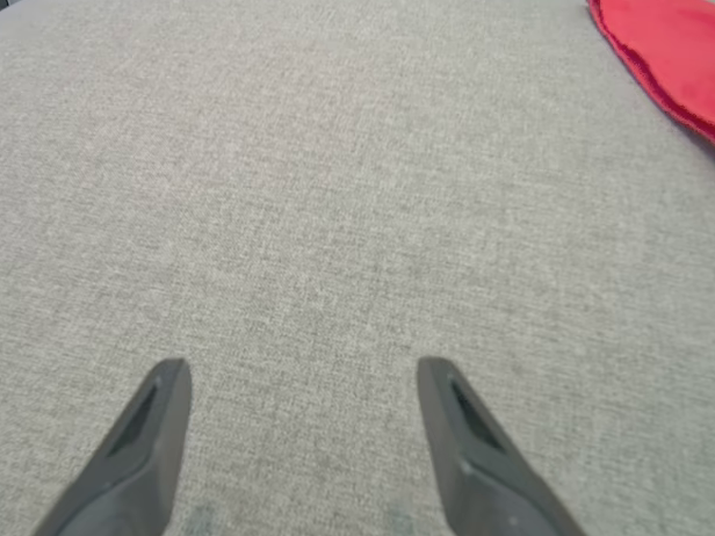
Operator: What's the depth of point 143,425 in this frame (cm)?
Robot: 9 cm
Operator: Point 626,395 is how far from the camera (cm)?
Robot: 15 cm
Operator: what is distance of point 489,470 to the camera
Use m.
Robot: 0.08 m
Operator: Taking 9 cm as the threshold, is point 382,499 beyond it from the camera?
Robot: yes
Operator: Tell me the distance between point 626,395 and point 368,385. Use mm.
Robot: 69 mm
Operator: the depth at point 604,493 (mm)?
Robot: 137 mm
